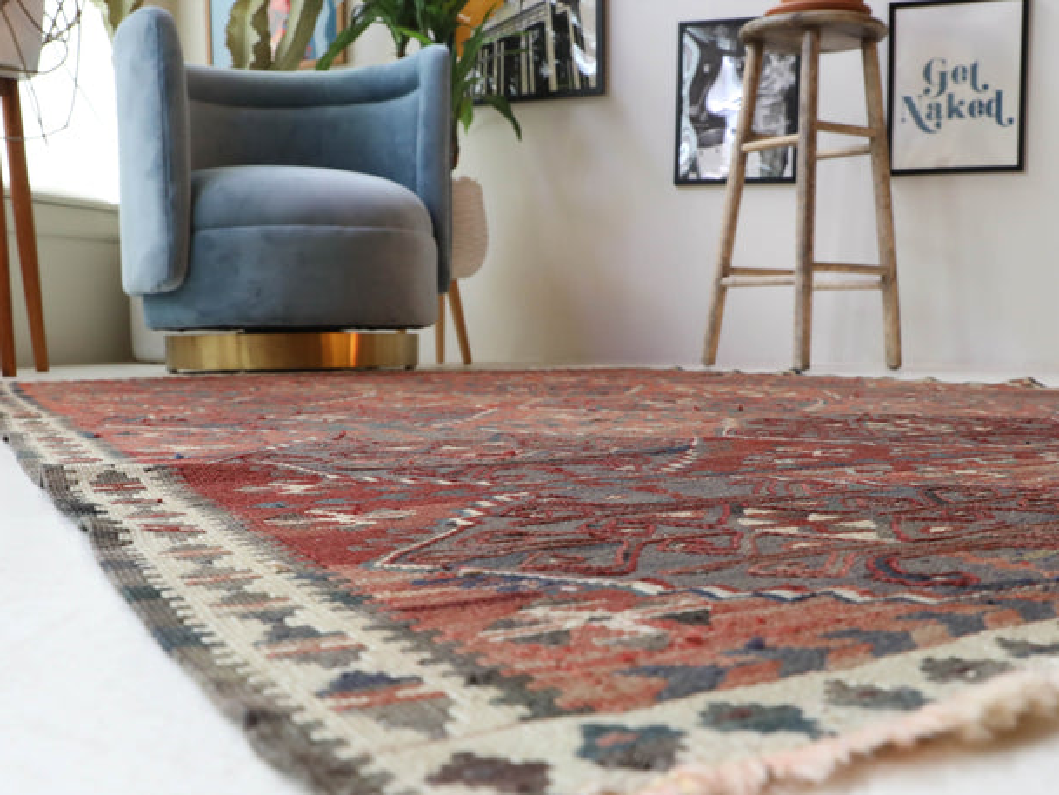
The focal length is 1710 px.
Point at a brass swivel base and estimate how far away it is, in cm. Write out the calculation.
Location: (289, 350)
Edges: (166, 352), (419, 350)
Apparent size = √((419 − 166)² + (352 − 350)²) = 253 px
Actual size ≈ 52.5 cm
Depth = focal length × actual size / apparent size = 1710 × 52.5 / 253 = 354.8 cm
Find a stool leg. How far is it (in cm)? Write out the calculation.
Location: (807, 200)
Edges: (800, 367), (811, 30)
Apparent size = √((811 − 800)² + (367 − 30)²) = 337 px
Actual size ≈ 70.8 cm
Depth = focal length × actual size / apparent size = 1710 × 70.8 / 337 = 359.3 cm
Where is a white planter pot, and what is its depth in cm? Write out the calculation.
Location: (468, 228)
Edges: (466, 277), (468, 178)
Apparent size = √((468 − 466)² + (277 − 178)²) = 99 px
Actual size ≈ 23.4 cm
Depth = focal length × actual size / apparent size = 1710 × 23.4 / 99 = 404.2 cm
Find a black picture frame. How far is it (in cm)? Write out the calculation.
Location: (722, 113)
Edges: (712, 20), (746, 181)
Apparent size = √((746 − 712)² + (181 − 20)²) = 165 px
Actual size ≈ 39.7 cm
Depth = focal length × actual size / apparent size = 1710 × 39.7 / 165 = 411.4 cm
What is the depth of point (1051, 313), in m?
3.849
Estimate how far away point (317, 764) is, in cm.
149.6
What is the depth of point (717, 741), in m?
1.505
